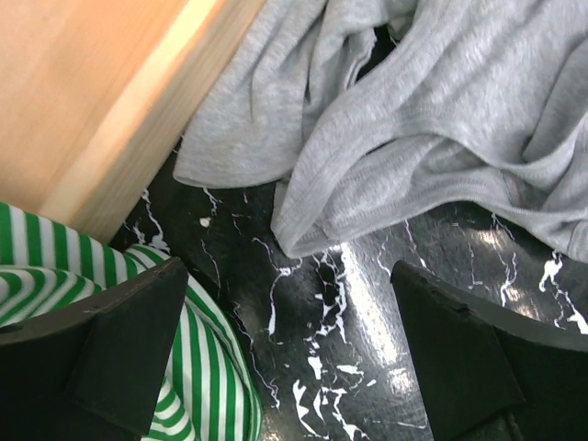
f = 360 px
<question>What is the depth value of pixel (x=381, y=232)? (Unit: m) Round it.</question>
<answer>0.22 m</answer>
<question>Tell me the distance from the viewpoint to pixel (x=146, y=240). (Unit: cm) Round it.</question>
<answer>22 cm</answer>
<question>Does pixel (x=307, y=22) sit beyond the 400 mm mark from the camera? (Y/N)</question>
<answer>N</answer>
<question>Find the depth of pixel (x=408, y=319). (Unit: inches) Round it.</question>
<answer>5 in</answer>
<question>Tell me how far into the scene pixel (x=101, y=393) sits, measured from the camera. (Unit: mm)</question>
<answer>84 mm</answer>
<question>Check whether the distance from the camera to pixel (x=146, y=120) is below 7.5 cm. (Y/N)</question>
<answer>N</answer>
